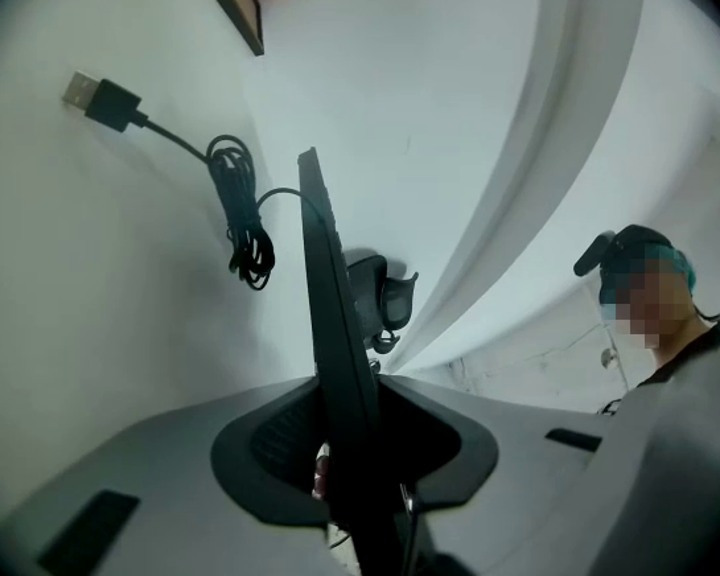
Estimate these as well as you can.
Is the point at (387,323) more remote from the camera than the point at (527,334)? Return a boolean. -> false
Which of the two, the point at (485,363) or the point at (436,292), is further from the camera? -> the point at (485,363)
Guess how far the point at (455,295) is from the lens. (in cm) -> ~122 cm
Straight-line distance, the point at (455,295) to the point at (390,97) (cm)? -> ~114 cm
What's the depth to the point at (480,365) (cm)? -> ~287 cm
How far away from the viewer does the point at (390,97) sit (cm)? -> ~32 cm
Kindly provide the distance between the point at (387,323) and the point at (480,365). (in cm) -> ~277 cm
